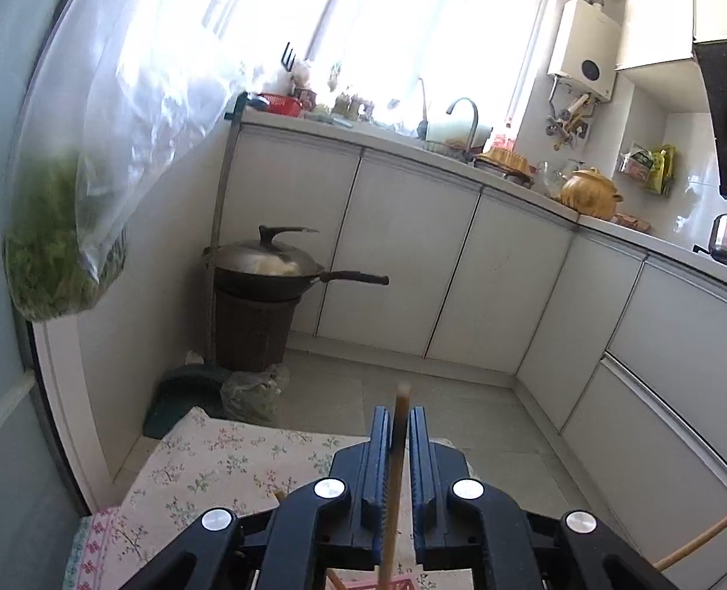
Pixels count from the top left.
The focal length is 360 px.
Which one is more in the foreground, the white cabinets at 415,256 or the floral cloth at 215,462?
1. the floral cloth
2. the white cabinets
1
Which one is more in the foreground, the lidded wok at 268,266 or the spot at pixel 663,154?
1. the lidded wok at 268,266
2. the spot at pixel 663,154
1
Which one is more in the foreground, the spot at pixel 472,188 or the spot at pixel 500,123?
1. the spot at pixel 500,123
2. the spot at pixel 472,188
2
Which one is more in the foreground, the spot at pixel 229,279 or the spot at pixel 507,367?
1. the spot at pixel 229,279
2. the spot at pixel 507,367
1
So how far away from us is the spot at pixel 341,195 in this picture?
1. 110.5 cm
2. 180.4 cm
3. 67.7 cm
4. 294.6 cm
1
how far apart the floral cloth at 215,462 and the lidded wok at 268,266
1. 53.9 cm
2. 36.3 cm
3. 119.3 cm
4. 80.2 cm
1
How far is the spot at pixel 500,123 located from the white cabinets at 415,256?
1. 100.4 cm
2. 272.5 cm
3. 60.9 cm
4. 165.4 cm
1
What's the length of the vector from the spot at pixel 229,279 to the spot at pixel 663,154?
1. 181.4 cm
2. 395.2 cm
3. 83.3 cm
1
